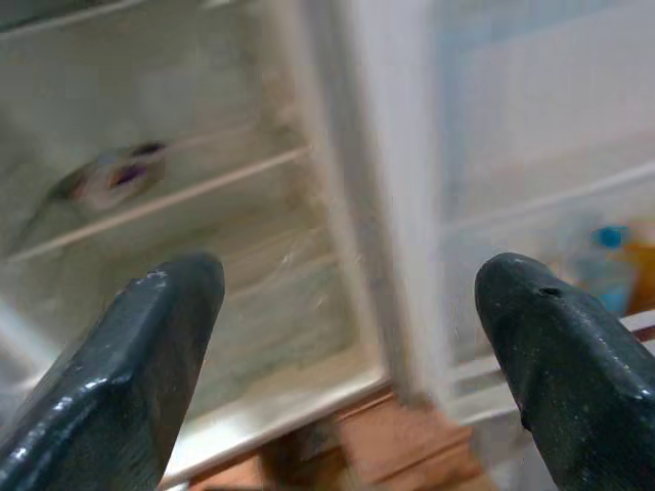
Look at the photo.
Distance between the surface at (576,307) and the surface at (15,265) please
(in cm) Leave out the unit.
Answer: 59.0
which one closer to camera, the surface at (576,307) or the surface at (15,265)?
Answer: surface at (576,307)
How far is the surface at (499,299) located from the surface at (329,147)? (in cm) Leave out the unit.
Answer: 37.5
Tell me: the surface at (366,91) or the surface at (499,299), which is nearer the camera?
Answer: surface at (499,299)
